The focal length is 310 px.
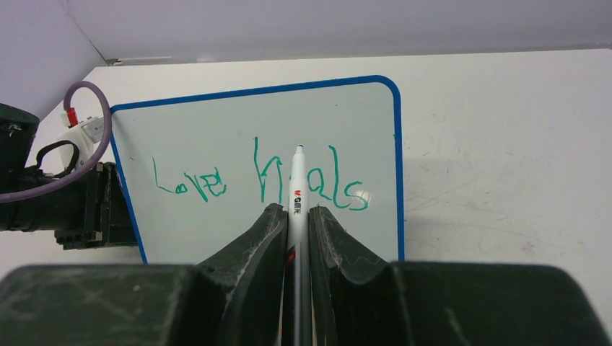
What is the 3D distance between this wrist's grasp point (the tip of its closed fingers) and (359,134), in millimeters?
143

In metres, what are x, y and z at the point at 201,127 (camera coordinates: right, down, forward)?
(-0.100, -0.044, 0.306)

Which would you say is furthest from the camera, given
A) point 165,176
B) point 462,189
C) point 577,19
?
point 577,19

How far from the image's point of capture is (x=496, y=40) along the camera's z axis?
1.921 ft

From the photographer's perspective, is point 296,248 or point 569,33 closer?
point 296,248

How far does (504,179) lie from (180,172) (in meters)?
0.39

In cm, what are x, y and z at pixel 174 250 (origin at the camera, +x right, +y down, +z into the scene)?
(-14.9, 9.0, 36.0)

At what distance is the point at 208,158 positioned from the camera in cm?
31.5

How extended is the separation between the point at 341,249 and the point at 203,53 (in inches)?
31.31

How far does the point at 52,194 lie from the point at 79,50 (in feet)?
2.18

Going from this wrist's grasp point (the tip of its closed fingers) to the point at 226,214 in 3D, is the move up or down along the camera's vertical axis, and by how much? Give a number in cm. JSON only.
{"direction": "down", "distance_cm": 2.6}

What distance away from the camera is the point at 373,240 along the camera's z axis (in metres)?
0.30

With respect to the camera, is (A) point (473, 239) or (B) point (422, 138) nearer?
(A) point (473, 239)

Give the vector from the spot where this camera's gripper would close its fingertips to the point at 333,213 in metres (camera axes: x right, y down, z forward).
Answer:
(0.031, 0.021, 0.152)

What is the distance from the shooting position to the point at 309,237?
12.3cm

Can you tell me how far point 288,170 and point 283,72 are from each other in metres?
0.40

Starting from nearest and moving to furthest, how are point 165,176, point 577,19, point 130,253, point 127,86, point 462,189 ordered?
point 165,176, point 462,189, point 130,253, point 577,19, point 127,86

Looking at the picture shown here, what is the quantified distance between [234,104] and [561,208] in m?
0.39

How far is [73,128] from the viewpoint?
0.34 m

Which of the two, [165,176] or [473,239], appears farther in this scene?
[473,239]

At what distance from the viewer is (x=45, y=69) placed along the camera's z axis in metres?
0.72

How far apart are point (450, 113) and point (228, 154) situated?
1.183ft

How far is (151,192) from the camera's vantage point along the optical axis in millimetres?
343

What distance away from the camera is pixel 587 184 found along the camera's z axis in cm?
37.3

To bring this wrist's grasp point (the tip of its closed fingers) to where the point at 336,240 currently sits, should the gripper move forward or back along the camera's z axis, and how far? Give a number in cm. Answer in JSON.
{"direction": "back", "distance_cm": 5.4}

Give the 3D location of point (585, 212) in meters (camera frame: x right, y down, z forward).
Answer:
(0.321, 0.045, 0.352)

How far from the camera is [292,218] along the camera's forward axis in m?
0.14
